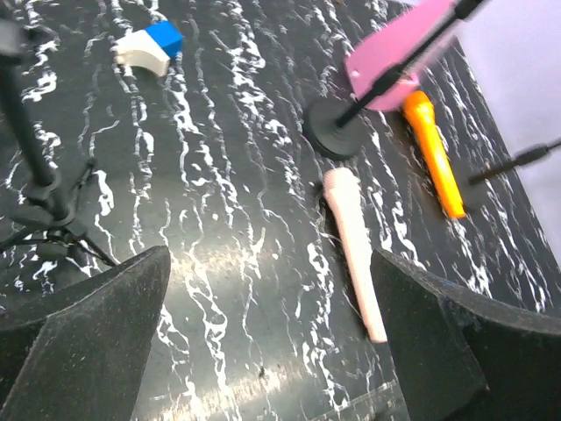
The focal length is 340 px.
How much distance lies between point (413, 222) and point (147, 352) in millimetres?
516

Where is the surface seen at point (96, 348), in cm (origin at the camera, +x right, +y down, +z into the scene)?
(-4.6, 3.5, 8.8)

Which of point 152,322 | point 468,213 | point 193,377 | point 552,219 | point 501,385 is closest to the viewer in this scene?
point 501,385

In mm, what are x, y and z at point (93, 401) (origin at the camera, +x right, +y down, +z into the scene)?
(-46, 48, 87)

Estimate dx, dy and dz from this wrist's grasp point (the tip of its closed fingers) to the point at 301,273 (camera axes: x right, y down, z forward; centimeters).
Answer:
(3.7, 5.9, 29.7)

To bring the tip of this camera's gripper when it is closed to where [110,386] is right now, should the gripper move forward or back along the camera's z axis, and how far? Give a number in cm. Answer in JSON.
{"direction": "back", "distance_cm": 5.4}

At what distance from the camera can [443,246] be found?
0.572 metres

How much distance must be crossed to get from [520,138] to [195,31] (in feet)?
2.342

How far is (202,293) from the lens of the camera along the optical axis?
0.386 meters

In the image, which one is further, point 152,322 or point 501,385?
point 152,322

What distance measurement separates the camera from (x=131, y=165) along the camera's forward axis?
1.305 feet

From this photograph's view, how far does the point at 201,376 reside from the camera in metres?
0.359

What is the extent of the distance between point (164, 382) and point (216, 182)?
0.232m

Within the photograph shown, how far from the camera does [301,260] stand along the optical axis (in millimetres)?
452

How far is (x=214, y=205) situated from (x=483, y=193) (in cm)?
51.7

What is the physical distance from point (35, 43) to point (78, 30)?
5.3 centimetres

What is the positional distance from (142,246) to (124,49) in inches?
9.39

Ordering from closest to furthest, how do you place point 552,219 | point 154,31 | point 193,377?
1. point 193,377
2. point 154,31
3. point 552,219

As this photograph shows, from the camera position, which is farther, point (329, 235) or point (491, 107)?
point (491, 107)

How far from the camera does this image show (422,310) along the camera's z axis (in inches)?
3.90

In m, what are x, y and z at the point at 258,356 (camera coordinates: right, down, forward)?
(-0.018, 0.163, 0.390)

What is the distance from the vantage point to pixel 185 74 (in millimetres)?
468

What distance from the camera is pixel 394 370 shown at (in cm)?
45.8

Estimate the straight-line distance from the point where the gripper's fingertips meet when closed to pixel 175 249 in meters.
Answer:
0.265

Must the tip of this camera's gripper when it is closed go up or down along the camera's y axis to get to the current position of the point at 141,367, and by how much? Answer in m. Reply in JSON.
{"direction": "down", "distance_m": 0.036}

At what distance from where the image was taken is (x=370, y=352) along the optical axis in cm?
45.3

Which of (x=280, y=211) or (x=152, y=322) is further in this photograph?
(x=280, y=211)
